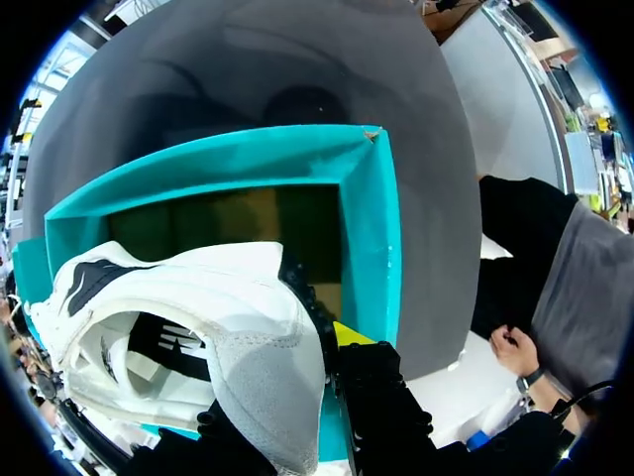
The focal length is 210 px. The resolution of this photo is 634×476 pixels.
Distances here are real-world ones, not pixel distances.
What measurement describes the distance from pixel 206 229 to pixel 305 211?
120mm

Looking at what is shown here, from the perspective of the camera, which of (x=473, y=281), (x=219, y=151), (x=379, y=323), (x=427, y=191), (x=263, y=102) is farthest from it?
(x=473, y=281)

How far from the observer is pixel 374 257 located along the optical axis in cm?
12.5

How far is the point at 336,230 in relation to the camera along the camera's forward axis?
23.8cm

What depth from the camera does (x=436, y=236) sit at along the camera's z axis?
255 mm

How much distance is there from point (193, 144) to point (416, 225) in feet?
0.840

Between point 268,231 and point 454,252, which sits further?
point 454,252

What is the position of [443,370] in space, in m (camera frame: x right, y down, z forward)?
(0.243, 0.243, 0.290)

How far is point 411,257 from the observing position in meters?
0.255

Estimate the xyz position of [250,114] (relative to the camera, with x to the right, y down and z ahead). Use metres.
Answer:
(-0.082, -0.161, 0.218)

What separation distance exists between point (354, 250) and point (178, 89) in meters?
0.338

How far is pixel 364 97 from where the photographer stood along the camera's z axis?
0.738ft

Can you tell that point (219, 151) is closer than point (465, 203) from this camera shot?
Yes

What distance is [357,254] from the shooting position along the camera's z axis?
169 millimetres

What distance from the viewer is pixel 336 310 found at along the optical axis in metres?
0.250

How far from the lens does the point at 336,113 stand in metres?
0.226

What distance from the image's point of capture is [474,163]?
0.809 ft

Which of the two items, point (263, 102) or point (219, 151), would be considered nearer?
point (219, 151)

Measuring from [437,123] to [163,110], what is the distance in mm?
408

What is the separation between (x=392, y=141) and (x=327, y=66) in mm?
142

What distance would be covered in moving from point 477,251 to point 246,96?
1.350 ft

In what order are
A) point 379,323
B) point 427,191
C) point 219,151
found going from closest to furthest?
point 219,151 → point 379,323 → point 427,191

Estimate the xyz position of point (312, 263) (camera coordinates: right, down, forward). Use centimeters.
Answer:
(-0.4, 2.4, 24.0)
